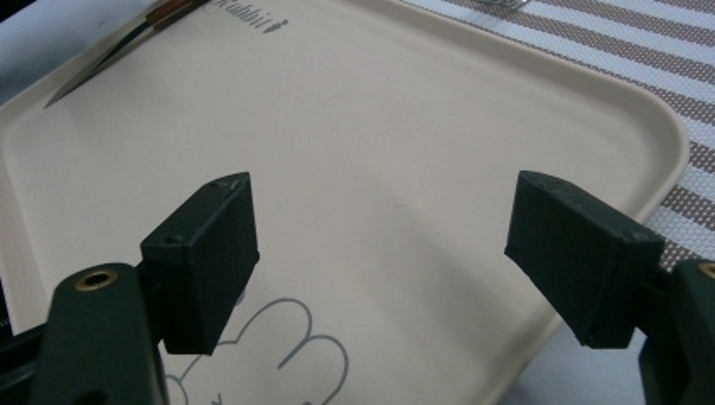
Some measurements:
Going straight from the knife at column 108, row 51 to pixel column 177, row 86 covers 10 cm.
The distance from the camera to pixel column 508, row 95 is 18 cm.
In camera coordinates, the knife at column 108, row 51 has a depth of 30 cm.
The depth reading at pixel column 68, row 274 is 19 cm.
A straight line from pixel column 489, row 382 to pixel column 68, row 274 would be 21 cm long.
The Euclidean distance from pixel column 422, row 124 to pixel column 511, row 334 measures 11 cm.
